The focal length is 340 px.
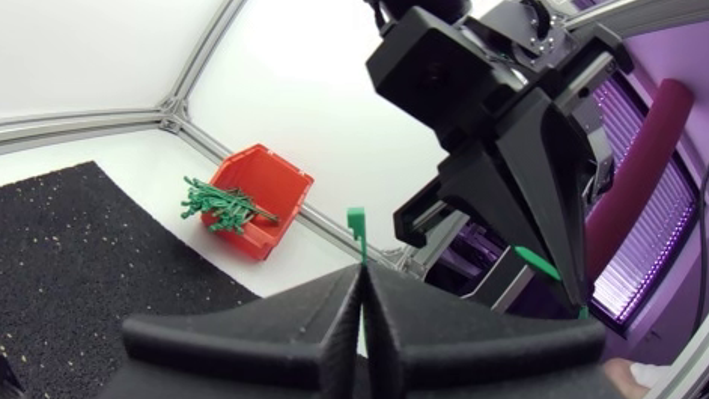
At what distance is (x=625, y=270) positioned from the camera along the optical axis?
2560 mm

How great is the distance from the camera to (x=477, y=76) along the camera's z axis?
15.1 centimetres

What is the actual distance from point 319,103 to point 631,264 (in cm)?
346.0

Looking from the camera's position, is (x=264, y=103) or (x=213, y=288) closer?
(x=213, y=288)

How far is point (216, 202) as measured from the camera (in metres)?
0.437

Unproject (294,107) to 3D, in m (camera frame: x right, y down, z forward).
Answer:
(-0.143, -0.215, 0.776)

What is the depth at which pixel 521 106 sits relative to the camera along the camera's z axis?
0.139m

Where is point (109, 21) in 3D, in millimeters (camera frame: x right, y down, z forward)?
(-425, -295, 414)

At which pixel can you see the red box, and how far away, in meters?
[264,182], 0.690 meters

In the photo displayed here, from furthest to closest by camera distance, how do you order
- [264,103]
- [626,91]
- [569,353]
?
[626,91]
[264,103]
[569,353]

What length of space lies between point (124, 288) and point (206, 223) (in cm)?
23.5

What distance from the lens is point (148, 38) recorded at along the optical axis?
54.6cm

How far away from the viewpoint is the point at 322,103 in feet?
2.527

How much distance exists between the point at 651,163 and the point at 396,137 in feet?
7.363

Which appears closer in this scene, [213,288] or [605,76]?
[605,76]

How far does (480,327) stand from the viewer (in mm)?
48

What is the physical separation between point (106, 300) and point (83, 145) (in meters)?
0.356

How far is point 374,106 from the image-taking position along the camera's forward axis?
76.6cm
